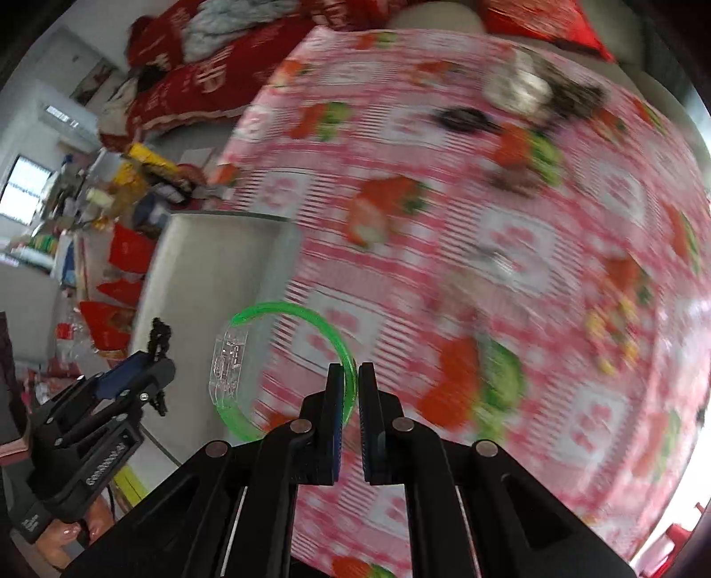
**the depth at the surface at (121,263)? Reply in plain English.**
The distance from the camera to the surface at (121,263) is 43.1 centimeters.

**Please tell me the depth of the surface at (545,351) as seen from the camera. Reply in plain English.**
Relative to the camera, the surface at (545,351) sits at a depth of 17.6 centimeters.

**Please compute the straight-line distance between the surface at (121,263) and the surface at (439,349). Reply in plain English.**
As the crow flies, the surface at (121,263) to the surface at (439,349) is 61.4 centimeters.

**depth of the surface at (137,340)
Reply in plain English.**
The image puts the surface at (137,340) at a depth of 29.0 centimeters.

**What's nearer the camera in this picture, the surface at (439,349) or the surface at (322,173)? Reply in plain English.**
Between the surface at (439,349) and the surface at (322,173), the lens is nearest to the surface at (439,349).

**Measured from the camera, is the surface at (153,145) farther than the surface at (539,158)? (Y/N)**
Y

